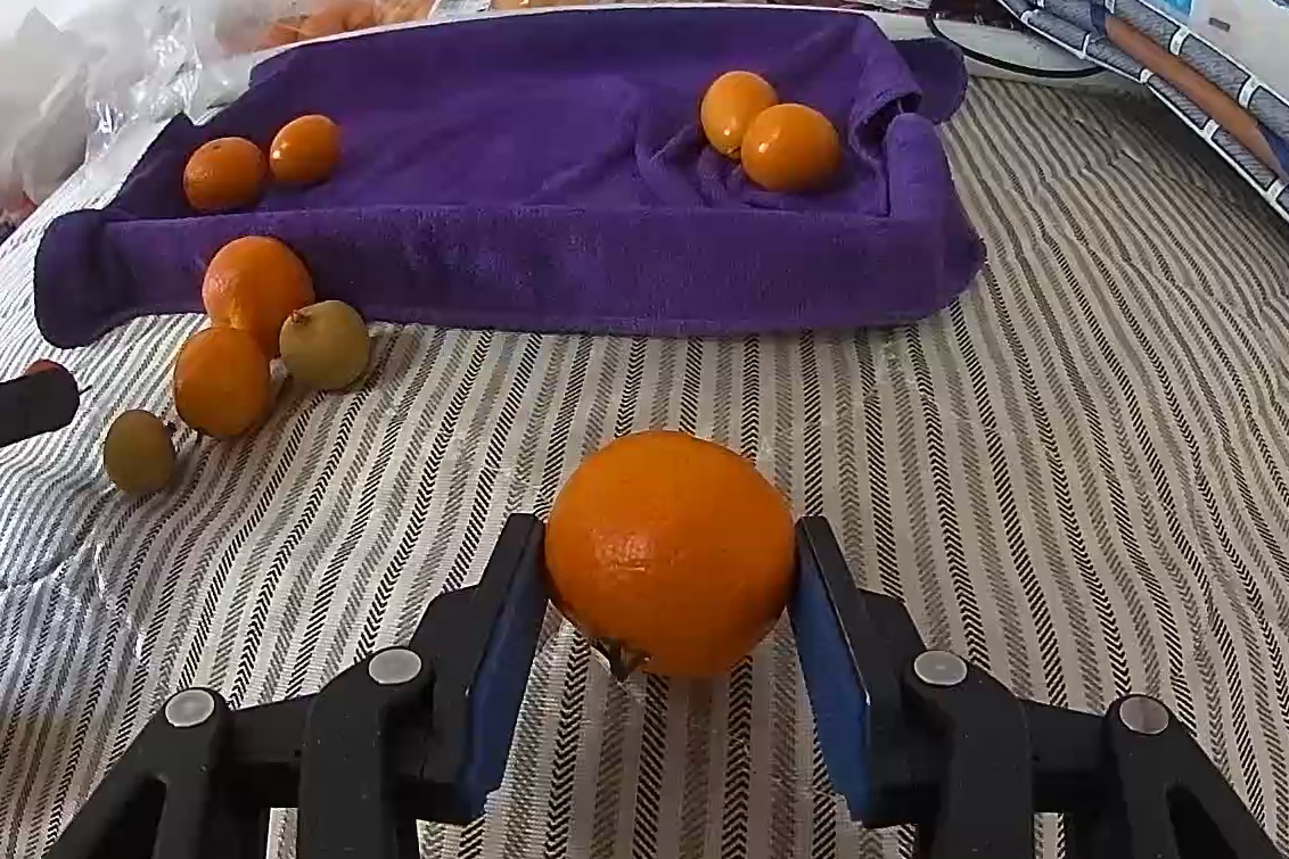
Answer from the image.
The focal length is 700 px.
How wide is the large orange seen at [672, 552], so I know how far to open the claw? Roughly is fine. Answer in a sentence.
The physical width of the large orange seen at [672, 552] comes out to 4 centimetres.
